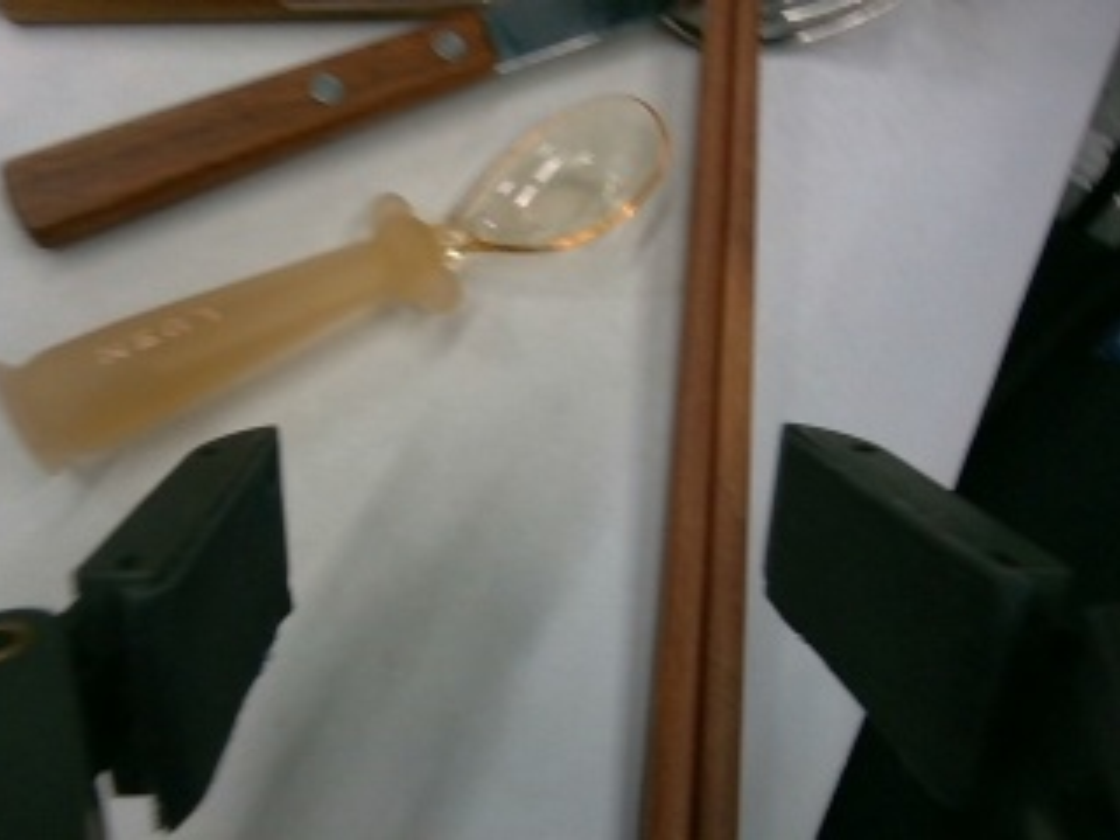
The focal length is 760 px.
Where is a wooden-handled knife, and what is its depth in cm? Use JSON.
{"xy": [99, 180], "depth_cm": 13.8}
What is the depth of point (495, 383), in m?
0.149
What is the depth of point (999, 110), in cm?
18.7
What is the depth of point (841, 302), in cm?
16.5
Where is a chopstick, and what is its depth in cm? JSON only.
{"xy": [694, 757], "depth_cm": 13.1}
